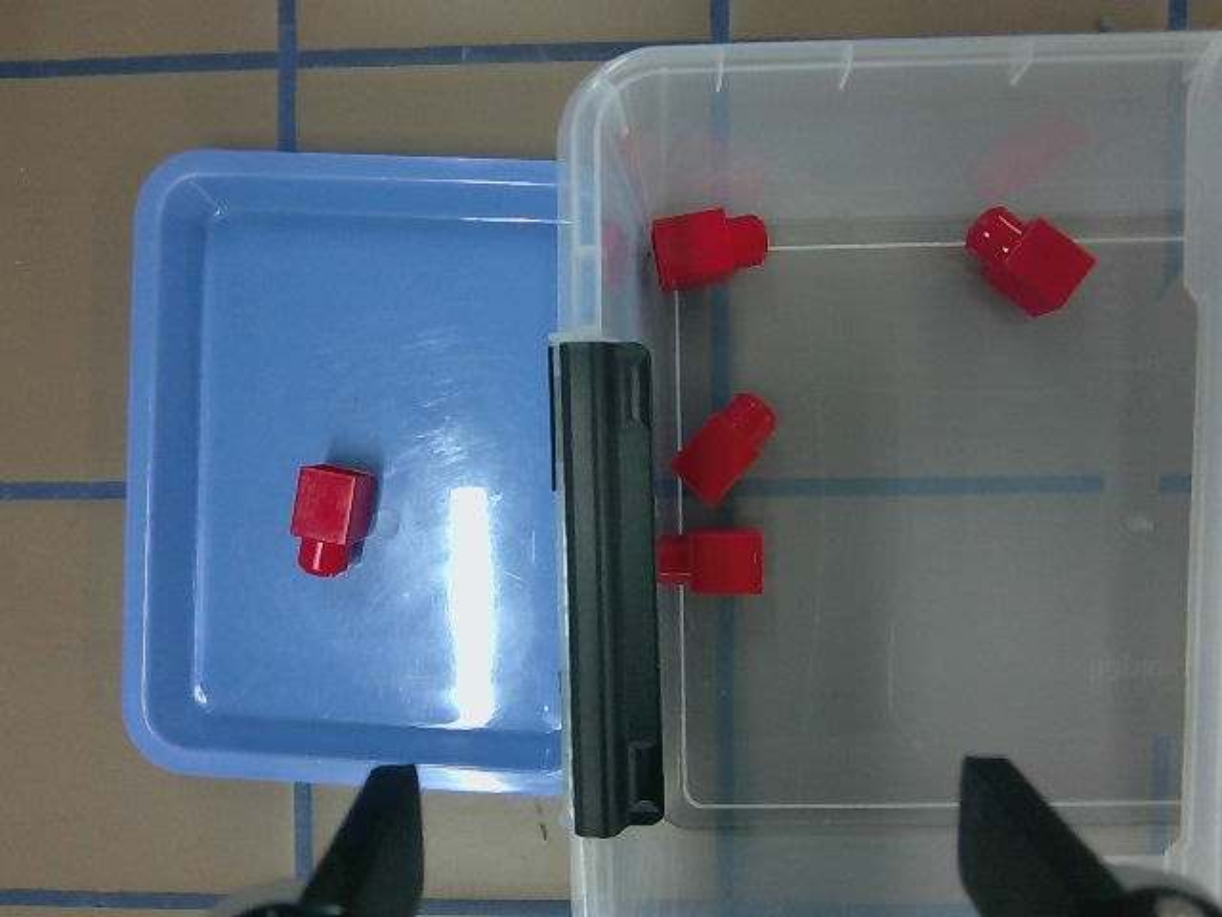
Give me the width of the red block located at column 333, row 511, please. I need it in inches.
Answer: Probably around 1.5 inches.
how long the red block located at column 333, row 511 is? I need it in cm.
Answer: It measures roughly 5.9 centimeters.
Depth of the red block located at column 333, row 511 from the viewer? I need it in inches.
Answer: It's about 18.1 inches away.
